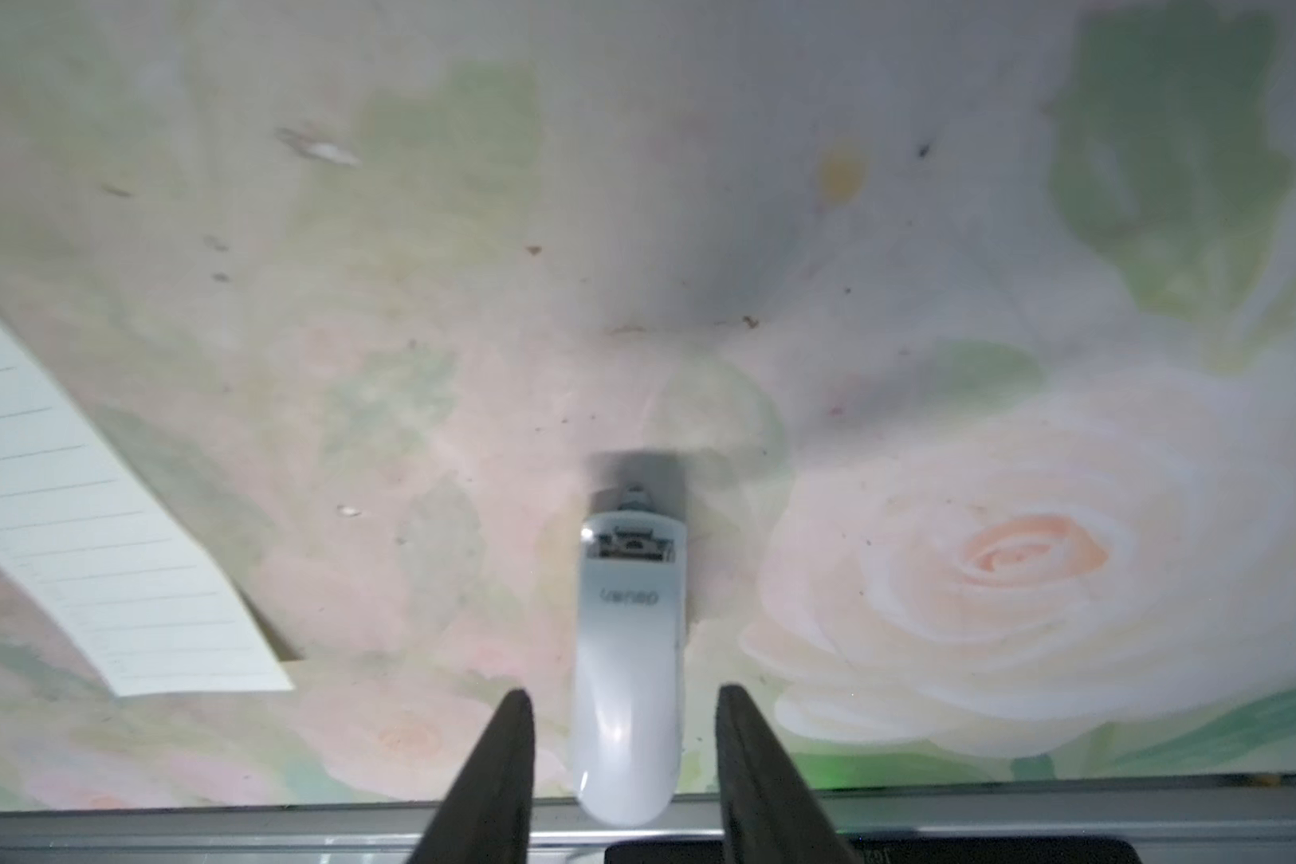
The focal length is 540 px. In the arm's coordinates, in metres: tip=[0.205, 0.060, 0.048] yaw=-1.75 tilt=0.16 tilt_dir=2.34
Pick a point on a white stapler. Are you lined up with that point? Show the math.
White stapler: at (630, 646)
Going straight down, the gripper lands at: (619, 665)
Error right in the picture ≈ 0.002 m
Error up in the picture ≈ 0.002 m
Picture right, in the arm's axes = (cos(yaw), sin(yaw)) = (cos(-1.75), sin(-1.75)) = (-0.178, -0.984)
Picture up, in the arm's axes = (-sin(yaw), cos(yaw)) = (0.984, -0.178)
Move = error right · picture right + error up · picture up = 0.002 · (-0.178, -0.984) + 0.002 · (0.984, -0.178) = (0.002, -0.002) m
Goal = tip + move = (0.205, 0.060) + (0.002, -0.002) = (0.207, 0.058) m
Distance to move = √(0.002² + (-0.002)²) = 0.003 m
Lined up (within 0.02 m)? 0.003 < 0.02, so yes
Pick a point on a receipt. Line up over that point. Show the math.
Receipt: at (29, 471)
Going straight down, the gripper lands at: (619, 665)
Error right in the picture ≈ -0.151 m
Error up in the picture ≈ 0.007 m
Picture right, in the arm's axes = (cos(yaw), sin(yaw)) = (cos(-1.75), sin(-1.75)) = (-0.178, -0.984)
Picture up, in the arm's axes = (-sin(yaw), cos(yaw)) = (0.984, -0.178)
Move = error right · picture right + error up · picture up = -0.151 · (-0.178, -0.984) + 0.007 · (0.984, -0.178) = (0.034, 0.147) m
Goal = tip + move = (0.205, 0.060) + (0.034, 0.147) = (0.239, 0.207) m
Distance to move = √(0.034² + 0.147²) = 0.151 m
Already lined up (within 0.02 m)? 0.151 ≥ 0.02, so no
